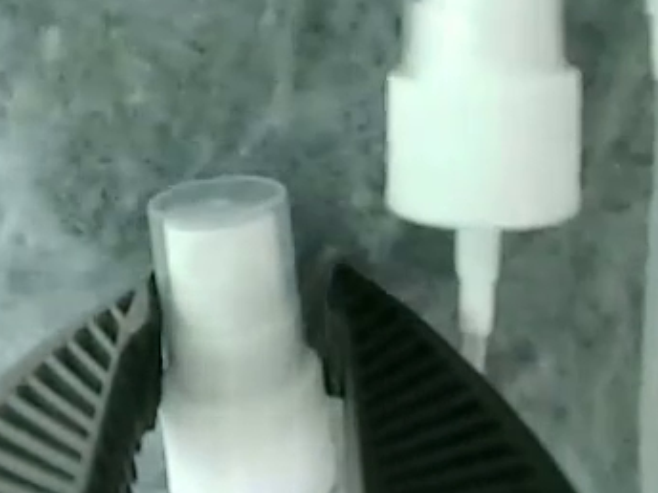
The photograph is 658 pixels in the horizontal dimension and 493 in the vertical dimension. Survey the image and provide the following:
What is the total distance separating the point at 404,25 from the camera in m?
0.11

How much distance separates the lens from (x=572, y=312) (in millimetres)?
127

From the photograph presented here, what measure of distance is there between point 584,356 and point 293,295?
4.7 cm

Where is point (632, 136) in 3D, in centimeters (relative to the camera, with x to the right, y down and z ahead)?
(4.0, -1.5, 11.7)

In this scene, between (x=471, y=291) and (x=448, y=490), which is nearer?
(x=448, y=490)

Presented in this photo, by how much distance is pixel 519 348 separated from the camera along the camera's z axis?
5.07 inches

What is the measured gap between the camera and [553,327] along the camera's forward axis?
0.418ft

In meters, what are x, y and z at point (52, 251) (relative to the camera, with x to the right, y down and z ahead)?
(-0.039, 0.001, 0.118)

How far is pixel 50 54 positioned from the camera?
0.11 metres

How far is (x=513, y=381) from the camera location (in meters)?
0.13

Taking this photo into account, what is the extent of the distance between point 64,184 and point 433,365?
0.177ft

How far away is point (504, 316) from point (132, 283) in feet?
0.17

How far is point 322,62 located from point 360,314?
0.109 feet

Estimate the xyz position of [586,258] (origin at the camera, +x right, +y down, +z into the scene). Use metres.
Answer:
(0.036, 0.002, 0.123)

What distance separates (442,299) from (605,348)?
25mm

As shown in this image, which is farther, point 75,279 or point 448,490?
point 75,279

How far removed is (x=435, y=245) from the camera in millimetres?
121

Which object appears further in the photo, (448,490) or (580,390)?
(580,390)

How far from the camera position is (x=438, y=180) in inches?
4.00

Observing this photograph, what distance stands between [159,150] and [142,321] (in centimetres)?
2.3

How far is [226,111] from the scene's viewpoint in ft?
0.37
